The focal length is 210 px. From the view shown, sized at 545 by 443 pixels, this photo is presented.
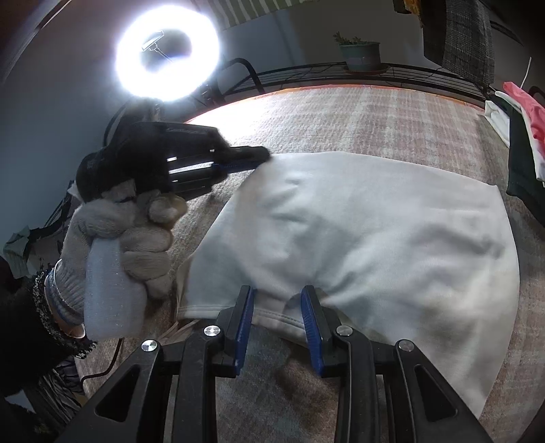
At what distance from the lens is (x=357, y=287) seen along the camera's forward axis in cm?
10.6

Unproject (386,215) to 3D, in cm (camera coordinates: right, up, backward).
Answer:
(7.3, 1.4, -12.1)

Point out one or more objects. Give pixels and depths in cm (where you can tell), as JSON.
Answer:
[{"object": "ring light", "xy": [167, 58]}, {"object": "white garment", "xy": [358, 232], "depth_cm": 12.3}, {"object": "potted plant", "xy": [359, 51]}, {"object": "checked tablecloth", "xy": [375, 116], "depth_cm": 20.5}]

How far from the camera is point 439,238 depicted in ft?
0.32

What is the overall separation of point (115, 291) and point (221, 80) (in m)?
1.05

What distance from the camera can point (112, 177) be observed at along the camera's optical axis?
11.3 cm

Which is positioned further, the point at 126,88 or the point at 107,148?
the point at 126,88

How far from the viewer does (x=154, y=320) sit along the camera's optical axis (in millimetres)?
162

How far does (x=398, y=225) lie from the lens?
0.372ft

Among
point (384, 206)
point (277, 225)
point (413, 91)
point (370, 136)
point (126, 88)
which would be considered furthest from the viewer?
point (126, 88)

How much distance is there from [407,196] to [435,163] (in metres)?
0.07

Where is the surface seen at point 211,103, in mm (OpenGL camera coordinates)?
(-178, 383, -496)

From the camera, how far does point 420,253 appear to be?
0.324ft

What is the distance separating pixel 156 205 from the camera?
134mm

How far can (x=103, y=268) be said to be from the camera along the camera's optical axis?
0.11 m

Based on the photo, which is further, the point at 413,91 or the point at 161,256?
the point at 413,91

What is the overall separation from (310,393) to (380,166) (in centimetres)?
16.8

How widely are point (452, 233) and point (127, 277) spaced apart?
22.1 cm
